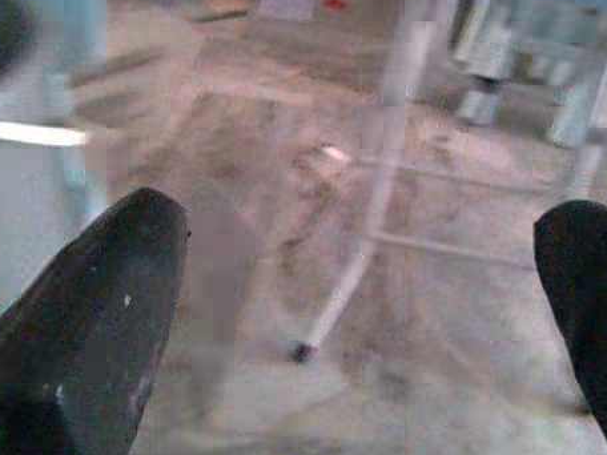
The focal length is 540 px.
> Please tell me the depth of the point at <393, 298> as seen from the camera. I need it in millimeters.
about 1109 millimeters
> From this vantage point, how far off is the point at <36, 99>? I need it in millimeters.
about 463 millimeters
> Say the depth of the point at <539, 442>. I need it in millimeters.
about 927 millimeters
